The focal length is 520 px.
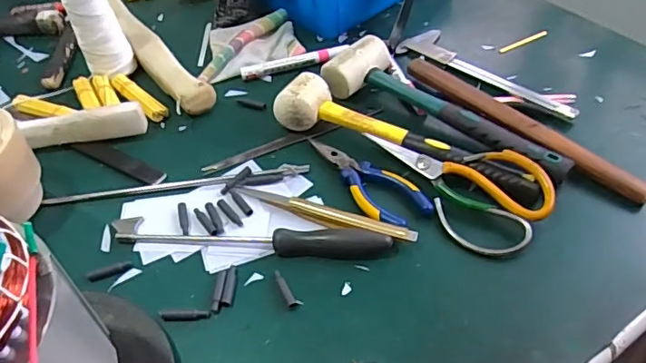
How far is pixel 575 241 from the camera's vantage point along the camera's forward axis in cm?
45.8

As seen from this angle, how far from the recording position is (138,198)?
0.53m

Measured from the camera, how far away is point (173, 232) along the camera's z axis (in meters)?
0.50

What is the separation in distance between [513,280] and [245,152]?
11.79 inches

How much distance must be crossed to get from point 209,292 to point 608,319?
12.83 inches

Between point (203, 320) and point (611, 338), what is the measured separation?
12.68 inches

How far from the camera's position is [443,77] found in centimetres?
60.3

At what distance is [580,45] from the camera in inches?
25.71

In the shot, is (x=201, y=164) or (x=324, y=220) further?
(x=201, y=164)

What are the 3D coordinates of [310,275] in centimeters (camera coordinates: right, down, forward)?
(-1.1, 8.2, 45.5)

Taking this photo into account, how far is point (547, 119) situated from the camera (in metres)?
0.58

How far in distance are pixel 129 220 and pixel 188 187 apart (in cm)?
6.5

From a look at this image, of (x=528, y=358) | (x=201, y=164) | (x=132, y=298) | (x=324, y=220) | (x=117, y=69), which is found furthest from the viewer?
(x=117, y=69)

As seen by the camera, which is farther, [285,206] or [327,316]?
[285,206]

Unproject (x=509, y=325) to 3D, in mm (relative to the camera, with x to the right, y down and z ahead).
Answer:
(146, 113, 409)

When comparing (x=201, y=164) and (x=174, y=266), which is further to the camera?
(x=201, y=164)

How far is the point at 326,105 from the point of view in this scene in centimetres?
56.6

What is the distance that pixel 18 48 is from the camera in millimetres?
760

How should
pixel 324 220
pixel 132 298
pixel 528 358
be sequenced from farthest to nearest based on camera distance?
1. pixel 324 220
2. pixel 132 298
3. pixel 528 358

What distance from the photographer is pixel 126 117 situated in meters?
0.58

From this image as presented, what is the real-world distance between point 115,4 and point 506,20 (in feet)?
1.83

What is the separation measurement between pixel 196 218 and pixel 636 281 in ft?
1.28

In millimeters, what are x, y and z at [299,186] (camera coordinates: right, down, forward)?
(-23, 5, 525)
